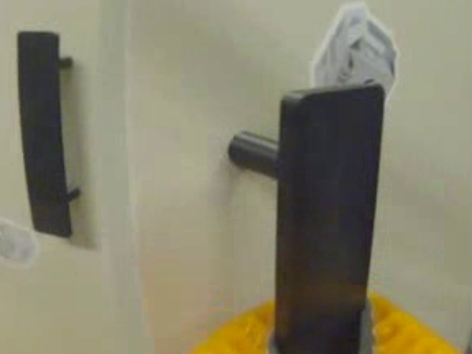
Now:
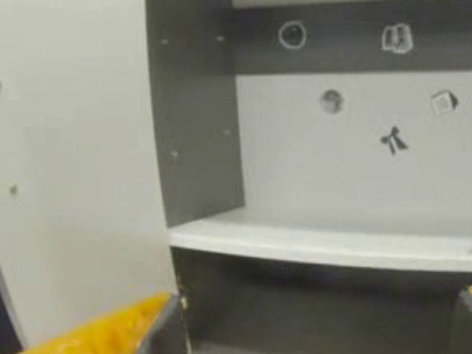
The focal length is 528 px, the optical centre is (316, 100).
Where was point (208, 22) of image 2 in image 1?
out of view
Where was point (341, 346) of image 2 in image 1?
out of view
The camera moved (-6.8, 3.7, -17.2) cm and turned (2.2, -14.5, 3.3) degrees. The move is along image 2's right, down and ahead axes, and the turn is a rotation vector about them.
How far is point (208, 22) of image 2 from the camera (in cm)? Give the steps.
In image 1: out of view, so can't triangulate
Depth by eye ≈ 78.3 cm
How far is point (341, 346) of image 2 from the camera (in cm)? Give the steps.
In image 1: out of view, so can't triangulate
Depth by eye ≈ 73.4 cm
